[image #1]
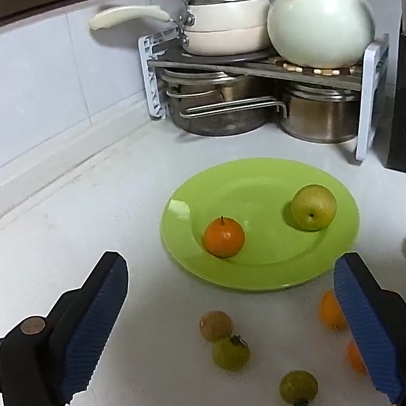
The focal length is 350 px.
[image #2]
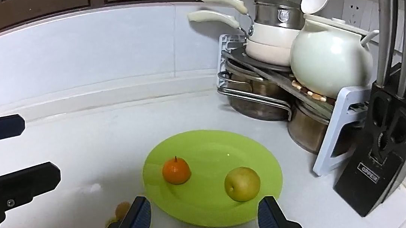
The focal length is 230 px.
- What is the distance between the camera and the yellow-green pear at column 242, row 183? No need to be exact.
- 30 cm
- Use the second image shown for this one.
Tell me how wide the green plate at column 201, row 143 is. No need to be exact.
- 22 cm
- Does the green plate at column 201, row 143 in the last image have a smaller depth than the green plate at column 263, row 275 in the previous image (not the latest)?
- No
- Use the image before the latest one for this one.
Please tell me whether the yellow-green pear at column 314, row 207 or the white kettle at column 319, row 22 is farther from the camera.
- The white kettle
